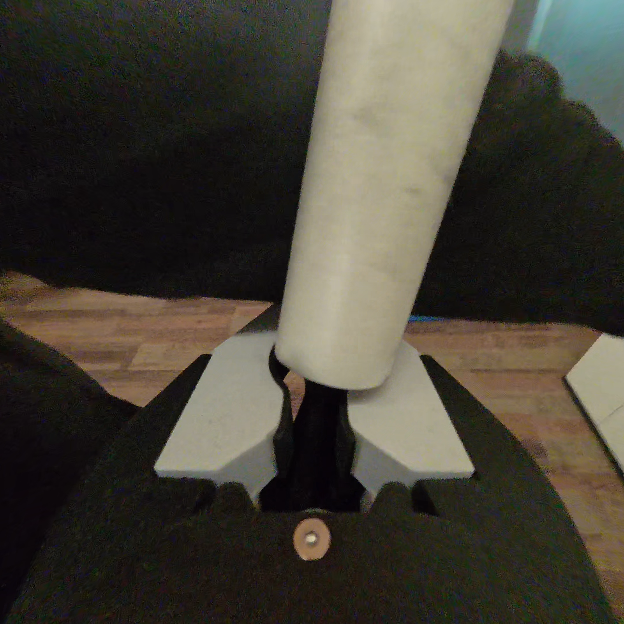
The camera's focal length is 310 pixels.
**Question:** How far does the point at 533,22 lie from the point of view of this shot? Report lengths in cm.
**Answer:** 247.3 cm.

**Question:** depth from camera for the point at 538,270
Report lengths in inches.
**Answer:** 5.2 in.

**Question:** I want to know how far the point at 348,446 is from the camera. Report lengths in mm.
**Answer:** 73 mm.

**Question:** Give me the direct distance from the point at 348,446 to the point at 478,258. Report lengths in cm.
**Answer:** 9.0 cm.

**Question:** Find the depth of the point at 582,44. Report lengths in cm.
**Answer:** 202.3 cm.

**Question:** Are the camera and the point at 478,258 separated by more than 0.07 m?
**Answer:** Yes.

